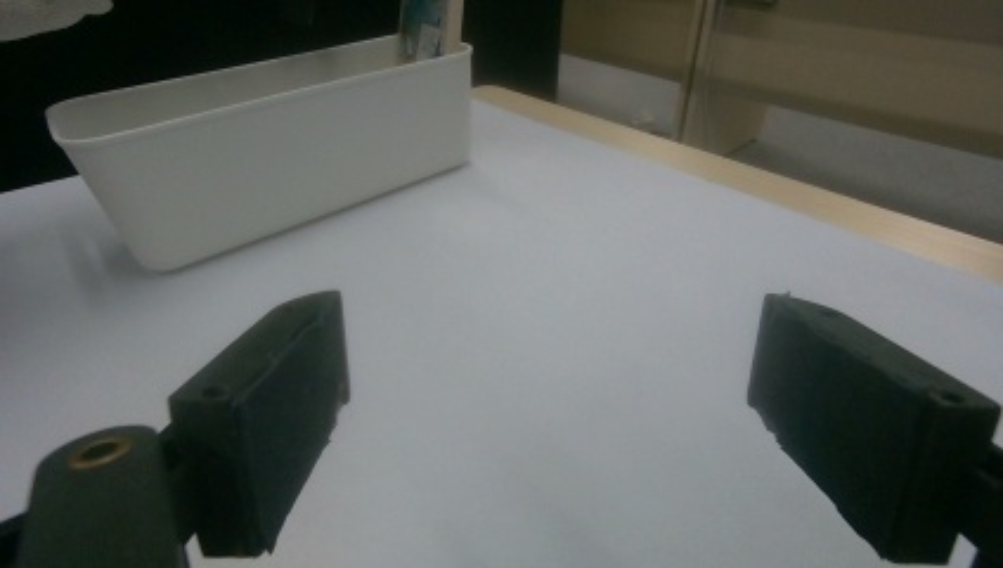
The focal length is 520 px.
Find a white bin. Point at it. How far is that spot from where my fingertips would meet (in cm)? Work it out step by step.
Where the fingertips would meet: pixel (542, 313), depth: about 11.2 cm
White bin: pixel (223, 155), depth: about 31.5 cm
Forward = object depth - fingertip depth = 31.5 - 11.2 = 20.3 cm
Right of the fingertips: about -18.0 cm
Down from the fingertips: about -8.5 cm
Straight-line distance = sqrt(forward^2 + right^2 + down^2) = sqrt(20.3^2 + (-18.0)^2 + (-8.5)^2) = 28.4 cm
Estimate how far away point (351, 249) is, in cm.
35.1
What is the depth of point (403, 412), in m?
0.241
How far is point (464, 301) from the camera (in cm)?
30.5
